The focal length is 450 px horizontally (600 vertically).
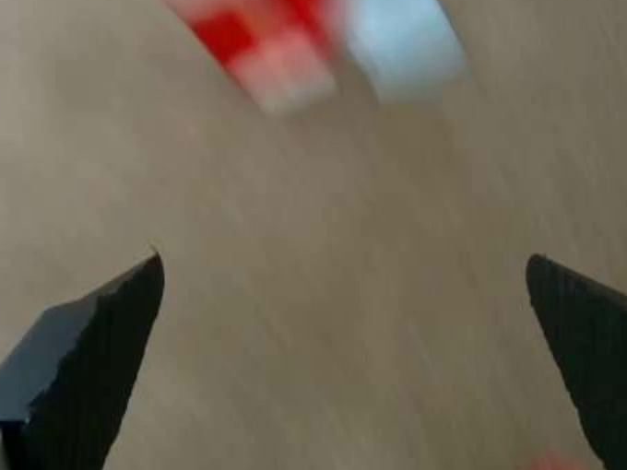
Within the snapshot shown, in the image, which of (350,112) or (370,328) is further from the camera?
(350,112)

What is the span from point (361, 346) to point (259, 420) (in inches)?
3.70

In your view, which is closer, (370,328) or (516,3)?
(370,328)

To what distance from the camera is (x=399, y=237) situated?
1.276 ft

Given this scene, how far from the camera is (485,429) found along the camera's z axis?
1.023 feet

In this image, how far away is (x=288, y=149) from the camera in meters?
0.447

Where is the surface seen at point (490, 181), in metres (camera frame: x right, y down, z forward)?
(0.156, -0.035, 0.393)

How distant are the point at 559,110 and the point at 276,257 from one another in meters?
0.277

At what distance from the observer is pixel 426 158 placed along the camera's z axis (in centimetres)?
41.7

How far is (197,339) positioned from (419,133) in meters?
0.252

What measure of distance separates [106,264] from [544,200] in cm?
39.4

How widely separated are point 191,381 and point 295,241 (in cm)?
13.1

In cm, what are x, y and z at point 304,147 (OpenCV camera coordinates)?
(-0.9, -6.5, 44.7)

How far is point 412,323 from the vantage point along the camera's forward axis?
1.164ft

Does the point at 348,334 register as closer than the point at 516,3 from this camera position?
Yes

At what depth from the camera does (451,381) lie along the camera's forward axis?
33.0cm

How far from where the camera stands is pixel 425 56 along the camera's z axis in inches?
17.22

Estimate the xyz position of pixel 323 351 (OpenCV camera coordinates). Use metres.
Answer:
(0.008, 0.072, 0.361)

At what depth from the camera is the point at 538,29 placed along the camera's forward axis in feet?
1.480

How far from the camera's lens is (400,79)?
44.1 cm

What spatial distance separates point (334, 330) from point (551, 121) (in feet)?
0.801
